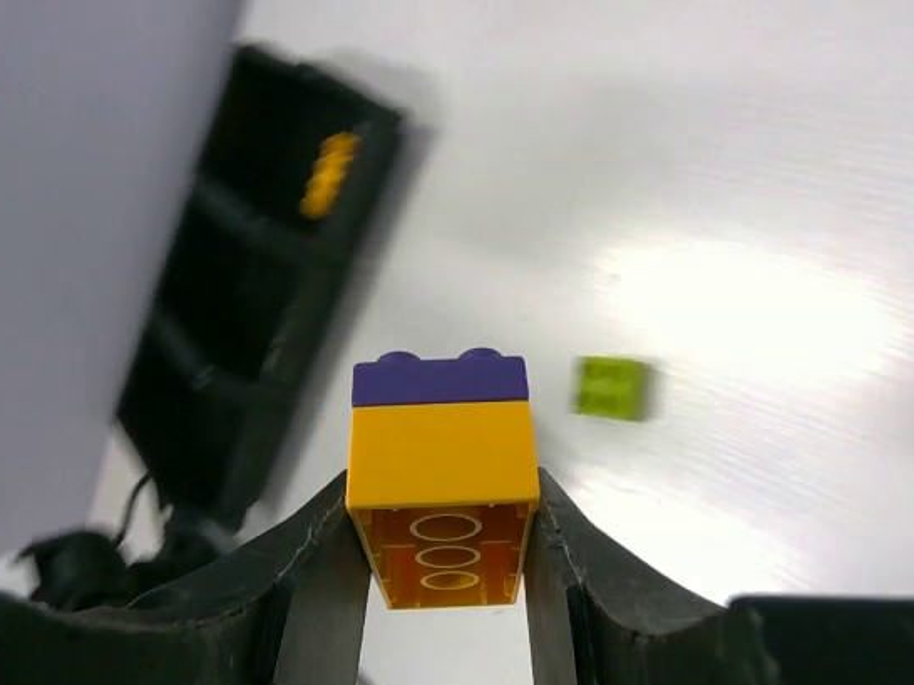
### Tell me which way the green brick at (611, 384) should move sideways to be centred in the frame.
Left.

### Would getting the blue-purple lego at (481, 375) to the green brick at (611, 384) involve moving it closer to the camera or farther from the camera?
Farther.

### If the gripper fingers can only open to 3.1 in, is the green brick at (611, 384) too wide to fit between them? True or false?
False.

